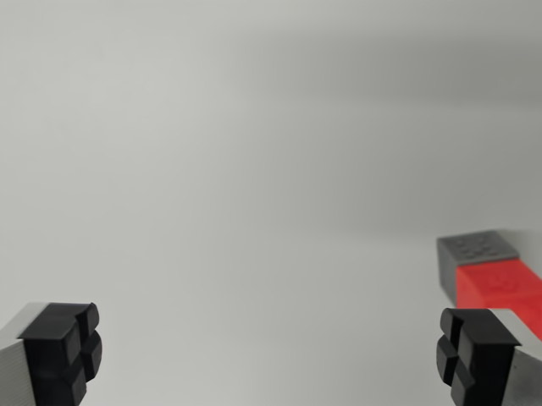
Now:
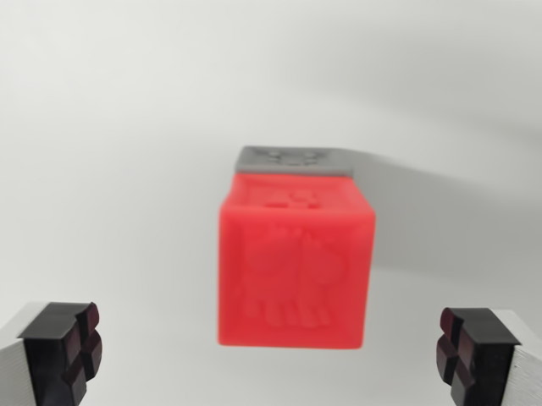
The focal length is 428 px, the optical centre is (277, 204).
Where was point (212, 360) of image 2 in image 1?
[426, 359]
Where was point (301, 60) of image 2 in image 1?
[466, 188]
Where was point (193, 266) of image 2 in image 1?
[411, 308]
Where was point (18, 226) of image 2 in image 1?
[310, 302]
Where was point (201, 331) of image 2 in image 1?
[419, 344]
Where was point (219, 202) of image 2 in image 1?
[424, 270]
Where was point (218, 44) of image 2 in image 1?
[418, 189]
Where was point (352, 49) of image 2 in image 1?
[496, 178]
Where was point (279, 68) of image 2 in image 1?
[454, 195]
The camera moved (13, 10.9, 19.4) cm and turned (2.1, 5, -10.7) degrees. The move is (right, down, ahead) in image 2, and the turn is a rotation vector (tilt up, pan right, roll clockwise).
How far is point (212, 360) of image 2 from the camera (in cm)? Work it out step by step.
In image 1: (426, 359)
Lens distortion: small
Corrected for the turn = (426, 359) rotated by (-2.1, -5, 10.7) degrees = (355, 395)
Disparity in x = 355 - 212 = 143 px
Pixels from centre = 355 - 277 = 78 px
Depth = (focal length * move right - pixels from centre * move ahead) / disparity = (428 * 13 - 78 * 19.4) / 143 = (5564 - 1513.2) / 143 = 4050.8 / 143 = 28.3 cm
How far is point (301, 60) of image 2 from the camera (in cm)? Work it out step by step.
In image 1: (466, 188)
Lens distortion: small
Corrected for the turn = (466, 188) rotated by (-2.1, -5, 10.7) degrees = (421, 235)
Disparity in y = 235 - 60 = 175 px
Pixels from centre = 235 - 204 = 31 px
Depth = (focal length * move down - pixels from centre * move ahead) / disparity = (428 * 10.9 - 31 * 19.4) / 175 = (4665.2 - 601.4) / 175 = 4063.8 / 175 = 23.2 cm
